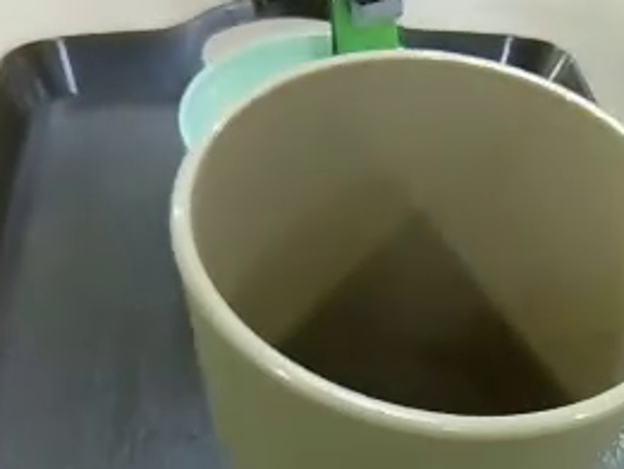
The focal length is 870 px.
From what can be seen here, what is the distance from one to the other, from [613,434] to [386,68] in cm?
8.2

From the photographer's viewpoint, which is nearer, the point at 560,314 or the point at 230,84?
the point at 560,314

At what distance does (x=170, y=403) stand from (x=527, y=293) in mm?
154

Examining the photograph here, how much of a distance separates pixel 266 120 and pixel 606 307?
7.6 cm

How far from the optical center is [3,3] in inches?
19.68

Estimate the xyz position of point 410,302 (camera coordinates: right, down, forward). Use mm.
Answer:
(23, 16, 205)

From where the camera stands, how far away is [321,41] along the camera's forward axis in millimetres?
360

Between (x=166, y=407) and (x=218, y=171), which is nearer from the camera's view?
(x=218, y=171)

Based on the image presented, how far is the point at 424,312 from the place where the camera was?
0.206m

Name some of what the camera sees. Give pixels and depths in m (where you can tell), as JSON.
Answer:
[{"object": "tan cup", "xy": [429, 369], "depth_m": 0.217}, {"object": "dark tray", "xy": [72, 393], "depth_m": 0.300}, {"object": "mint green bowl", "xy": [225, 89]}]

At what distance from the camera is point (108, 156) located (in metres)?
0.392

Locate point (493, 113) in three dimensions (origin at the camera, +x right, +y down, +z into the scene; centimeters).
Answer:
(3.6, -2.5, 17.0)

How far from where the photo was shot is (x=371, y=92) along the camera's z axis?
0.169 metres

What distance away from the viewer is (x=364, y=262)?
0.644 feet

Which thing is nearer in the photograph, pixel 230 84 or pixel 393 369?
pixel 393 369

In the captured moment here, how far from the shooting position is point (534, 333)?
0.191 m

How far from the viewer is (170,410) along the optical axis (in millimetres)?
296

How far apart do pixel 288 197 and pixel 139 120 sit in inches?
9.97
